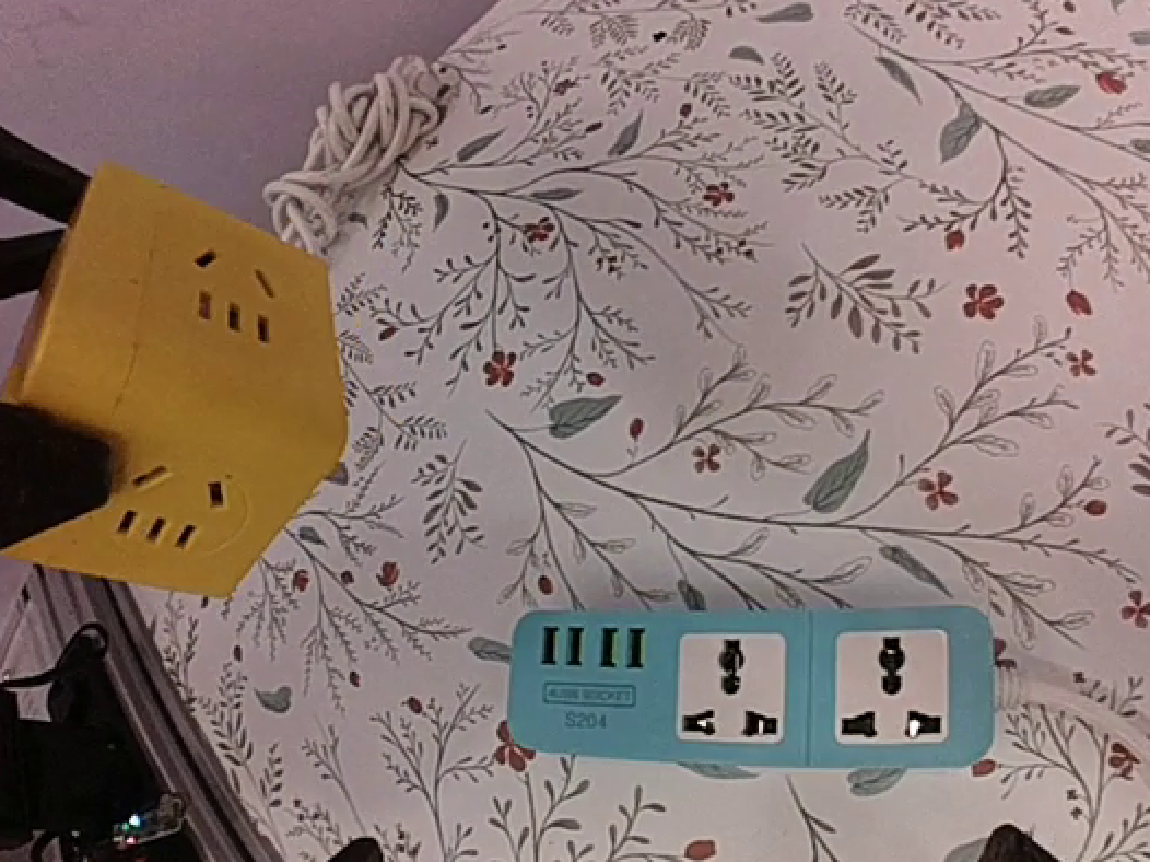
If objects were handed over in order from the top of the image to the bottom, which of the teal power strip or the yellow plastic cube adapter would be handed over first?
The yellow plastic cube adapter.

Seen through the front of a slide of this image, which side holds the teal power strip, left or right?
Right.

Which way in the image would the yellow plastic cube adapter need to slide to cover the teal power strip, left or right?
Right.

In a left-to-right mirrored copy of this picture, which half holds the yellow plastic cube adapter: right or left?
Right.

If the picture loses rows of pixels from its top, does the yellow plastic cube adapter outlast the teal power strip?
No.

